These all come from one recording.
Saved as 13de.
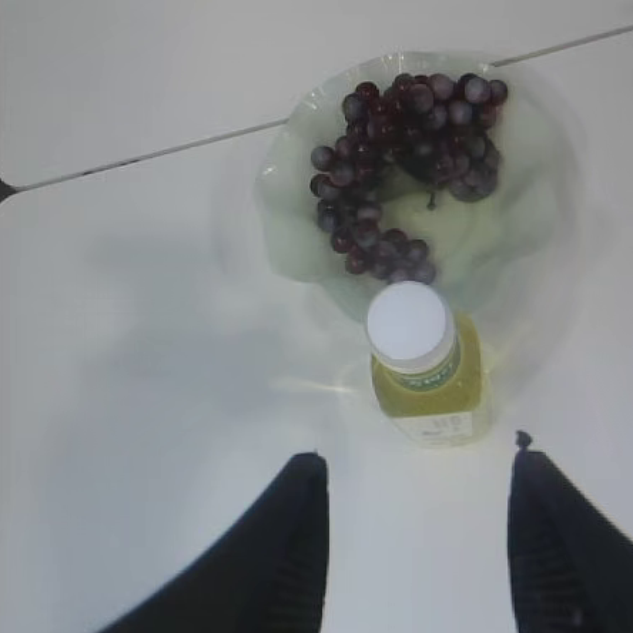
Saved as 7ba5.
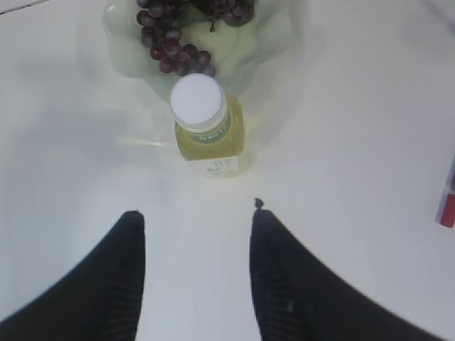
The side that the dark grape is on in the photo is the left.
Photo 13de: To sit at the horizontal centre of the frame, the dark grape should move left.
